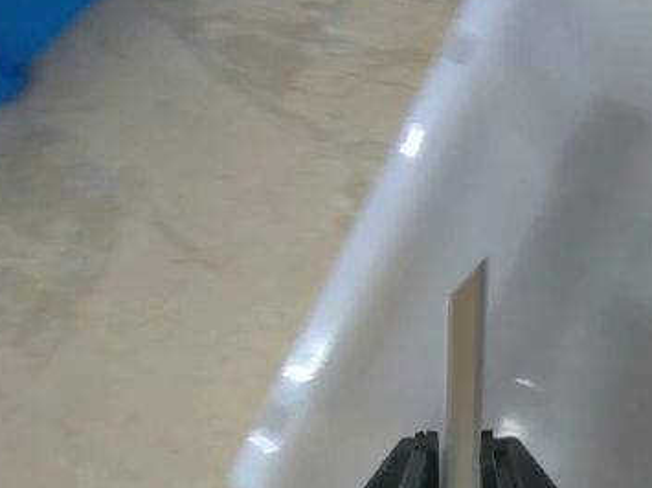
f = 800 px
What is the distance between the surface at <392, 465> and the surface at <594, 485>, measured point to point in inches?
4.4
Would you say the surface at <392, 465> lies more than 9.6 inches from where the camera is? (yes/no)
no
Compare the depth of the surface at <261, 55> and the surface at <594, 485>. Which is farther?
surface at <261, 55>
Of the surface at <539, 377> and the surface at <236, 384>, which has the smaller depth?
surface at <539, 377>
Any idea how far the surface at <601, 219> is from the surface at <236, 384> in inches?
5.2
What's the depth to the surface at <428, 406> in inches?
8.4
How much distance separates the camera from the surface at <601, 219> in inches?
8.8
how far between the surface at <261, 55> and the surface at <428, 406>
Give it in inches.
5.9
